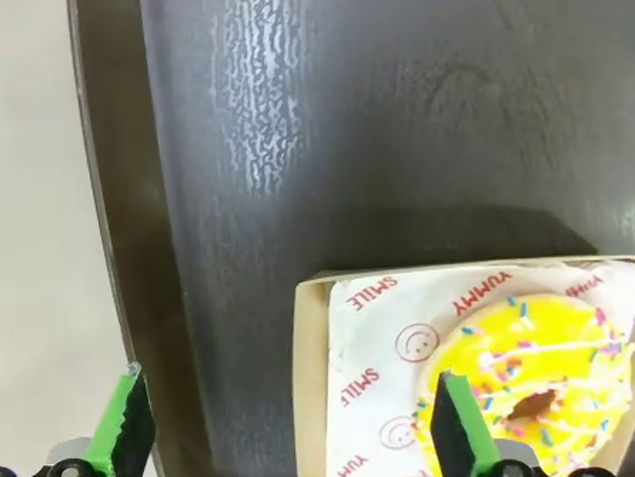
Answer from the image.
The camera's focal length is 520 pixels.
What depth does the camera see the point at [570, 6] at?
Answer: Around 0.344 metres.
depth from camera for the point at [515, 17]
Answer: About 0.347 metres.
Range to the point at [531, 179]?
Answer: 0.378 metres or so.
